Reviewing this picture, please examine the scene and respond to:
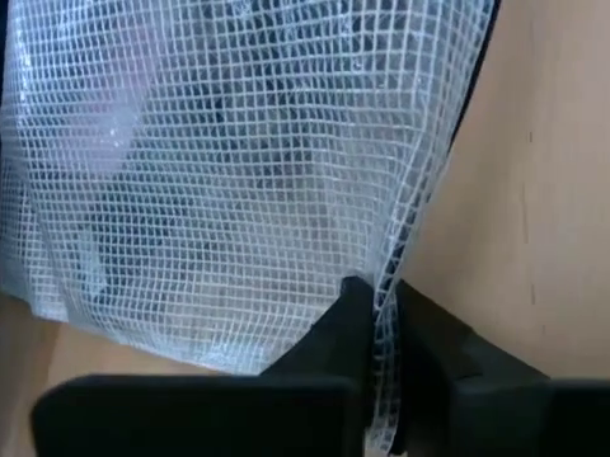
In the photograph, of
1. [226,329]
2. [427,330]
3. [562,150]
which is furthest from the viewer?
[226,329]

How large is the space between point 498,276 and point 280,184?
0.07 metres

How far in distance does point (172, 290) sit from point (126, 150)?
2.10 inches

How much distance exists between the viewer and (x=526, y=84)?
0.11 meters

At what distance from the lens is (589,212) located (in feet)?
0.29

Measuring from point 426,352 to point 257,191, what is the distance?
85 mm

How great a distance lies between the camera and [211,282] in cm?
14.1

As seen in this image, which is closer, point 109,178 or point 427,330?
point 427,330

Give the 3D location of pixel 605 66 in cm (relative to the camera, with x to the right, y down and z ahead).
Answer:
(7.4, -4.0, 9.5)

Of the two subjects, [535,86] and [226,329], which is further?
[226,329]

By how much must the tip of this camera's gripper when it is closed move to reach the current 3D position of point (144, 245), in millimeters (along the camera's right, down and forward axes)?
(-76, -14, 44)

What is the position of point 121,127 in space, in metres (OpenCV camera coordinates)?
(-0.066, -0.036, 0.153)

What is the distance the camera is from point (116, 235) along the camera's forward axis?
6.16 inches

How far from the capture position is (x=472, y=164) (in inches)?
4.30

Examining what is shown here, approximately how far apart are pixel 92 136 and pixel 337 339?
0.13m

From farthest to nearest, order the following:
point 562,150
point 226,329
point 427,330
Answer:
1. point 226,329
2. point 562,150
3. point 427,330

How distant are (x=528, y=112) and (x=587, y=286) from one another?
0.05 metres

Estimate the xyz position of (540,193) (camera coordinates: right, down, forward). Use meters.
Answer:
(0.058, -0.009, 0.096)

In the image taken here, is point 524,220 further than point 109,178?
No

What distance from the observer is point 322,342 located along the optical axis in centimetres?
7.0

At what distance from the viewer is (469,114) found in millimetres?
113

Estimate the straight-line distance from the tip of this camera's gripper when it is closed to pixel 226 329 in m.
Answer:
0.05

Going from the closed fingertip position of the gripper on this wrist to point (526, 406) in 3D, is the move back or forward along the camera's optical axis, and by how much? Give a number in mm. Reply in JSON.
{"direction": "back", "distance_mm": 73}

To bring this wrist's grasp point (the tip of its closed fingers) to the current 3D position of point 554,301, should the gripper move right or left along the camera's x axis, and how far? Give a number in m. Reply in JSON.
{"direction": "right", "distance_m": 0.038}

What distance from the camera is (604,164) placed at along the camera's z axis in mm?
90

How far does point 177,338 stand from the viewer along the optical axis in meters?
0.14
